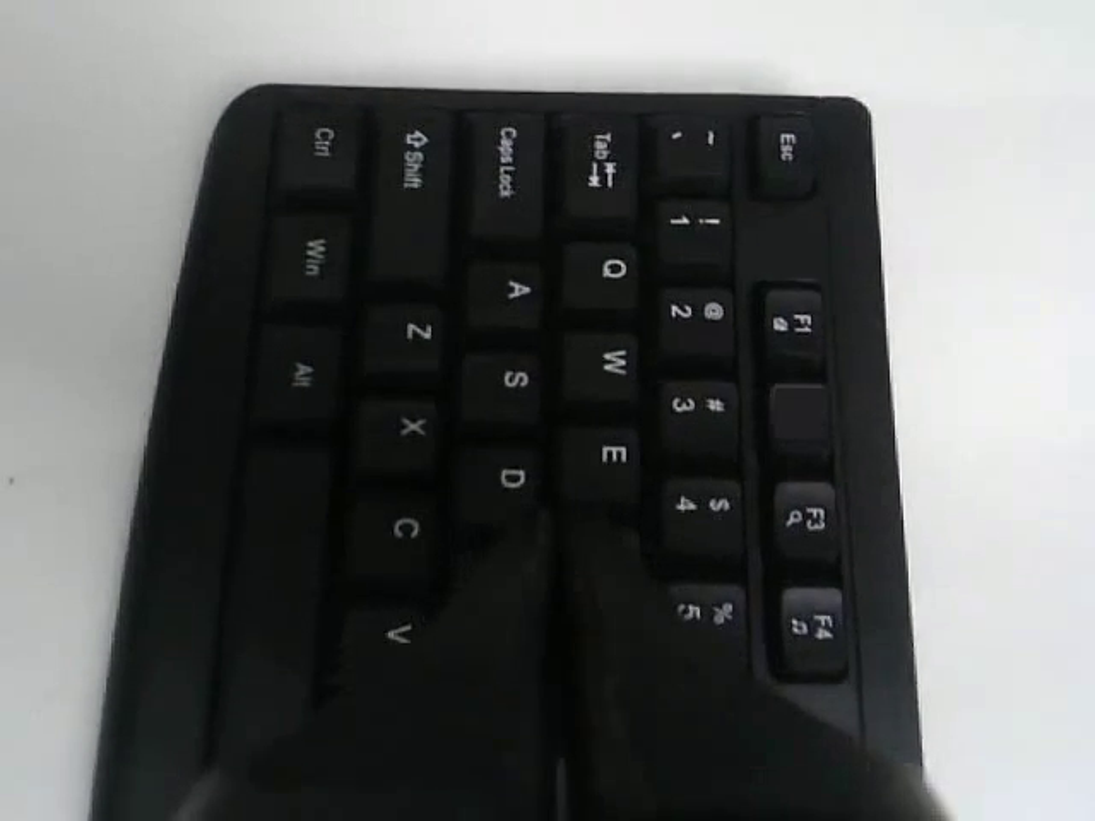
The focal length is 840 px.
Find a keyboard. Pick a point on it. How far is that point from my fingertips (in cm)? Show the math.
Where the fingertips would meet: at (558, 612), depth ≈ 12.0 cm
Keyboard: at (469, 308), depth ≈ 16.5 cm
Forward = object depth − fingertip depth = 16.5 − 12.0 = 4.5 cm
Right of the fingertips ≈ -1.7 cm
Down from the fingertips ≈ -4.7 cm
Straight-line distance = √(forward² + right² + down²) = √(4.5² + (-1.7)² + (-4.7)²) = 6.7 cm
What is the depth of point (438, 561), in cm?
15.4
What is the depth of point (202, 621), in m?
0.153
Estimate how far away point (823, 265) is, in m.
0.172
